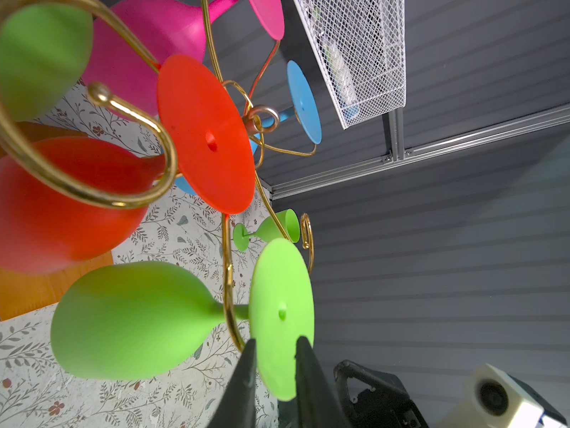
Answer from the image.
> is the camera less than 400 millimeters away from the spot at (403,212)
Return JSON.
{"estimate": false}
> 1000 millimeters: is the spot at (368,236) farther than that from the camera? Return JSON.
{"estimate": false}
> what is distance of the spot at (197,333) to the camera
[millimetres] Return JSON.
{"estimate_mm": 136}
